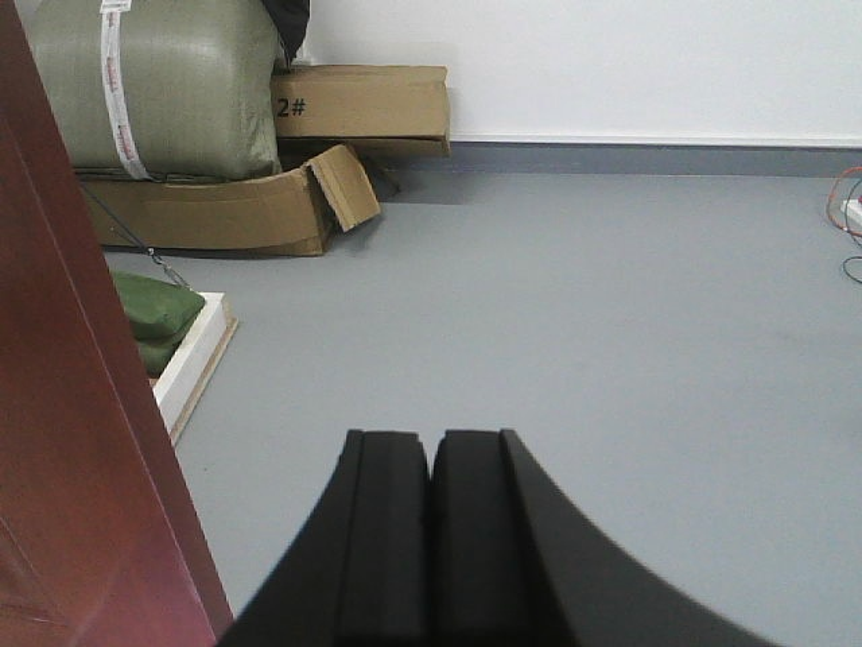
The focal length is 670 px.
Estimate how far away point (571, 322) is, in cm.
163.1
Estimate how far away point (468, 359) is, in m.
1.530
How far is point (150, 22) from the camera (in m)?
1.638
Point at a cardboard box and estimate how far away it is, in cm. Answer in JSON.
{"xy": [391, 108], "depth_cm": 191.0}
